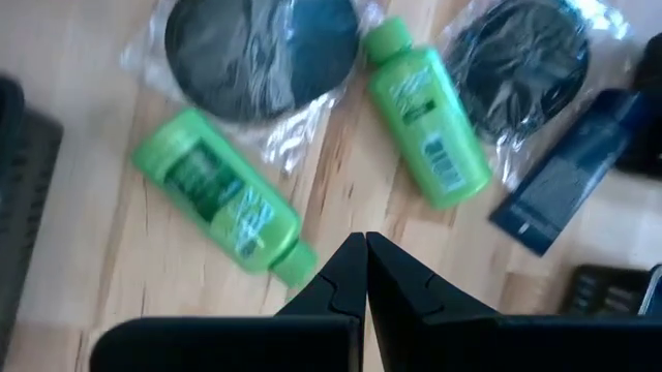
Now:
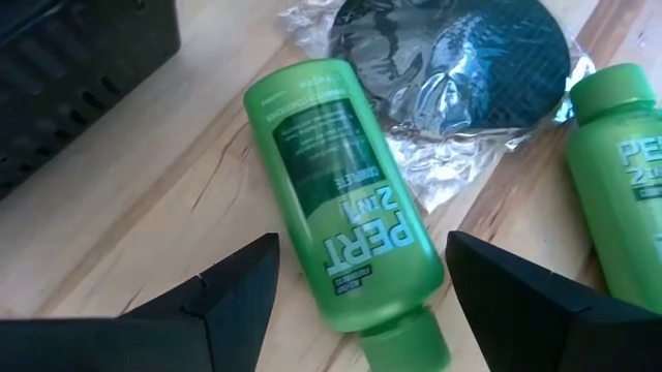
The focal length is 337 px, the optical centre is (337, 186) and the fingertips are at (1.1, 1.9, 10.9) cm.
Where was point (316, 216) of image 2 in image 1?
[214, 223]
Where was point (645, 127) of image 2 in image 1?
[402, 72]
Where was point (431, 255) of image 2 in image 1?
[291, 213]
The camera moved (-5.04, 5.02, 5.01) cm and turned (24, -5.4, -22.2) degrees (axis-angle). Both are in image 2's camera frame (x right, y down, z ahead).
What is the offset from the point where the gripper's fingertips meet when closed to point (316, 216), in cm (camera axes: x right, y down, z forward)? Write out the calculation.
In image 1: (214, 223)
Lens distortion: small
With the camera's turn undone = (214, 223) rotated by (-24, 5.4, 22.2) degrees = (203, 323)
Shift in x = 203 - 316 = -113 px
Pixels from centre = 203 - 337 = -134 px
Depth = (focal length * move right - pixels from centre * move ahead) / shift = (337 * (-5.04) - (-134) * 5.01) / (-113) = (-1698.48 - (-671.34)) / (-113) = -1027.14 / (-113) = 9.1 cm
Right of the camera = (x - centre x) * depth / focal length = (316 - 337) * 9.1 / 337 = -0.6 cm
Down from the camera = (y - centre y) * depth / focal length = (216 - 186) * 9.1 / 337 = 0.8 cm
From the fingertips = (right, down, depth) - fingertips = (-0.6, 0.8, 9.1) - (1.1, 1.9, 10.9) = (-1.7, -1.1, -1.8) cm
Between the fingers? maybe
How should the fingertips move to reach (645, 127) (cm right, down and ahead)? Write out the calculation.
In image 1: (402, 72)
Lens distortion: small
With the camera's turn undone = (402, 72) rotated by (-24, 5.4, 22.2) degrees = (444, 252)
Shift in x = 444 - 645 = -201 px
Pixels from centre = 444 - 337 = 107 px
Depth = (focal length * move right - pixels from centre * move ahead) / shift = (337 * (-5.04) - 107 * 5.01) / (-201) = (-1698.48 - 536.07) / (-201) = -2234.55 / (-201) = 11.1 cm
Right of the camera ≈ 10.3 cm
Down from the camera ≈ -2.0 cm
From the fingertips = (right, down, depth) - fingertips = (10.3, -2.0, 11.1) - (1.1, 1.9, 10.9) = (9.2, -3.9, 0.2) cm
Between the fingers? no
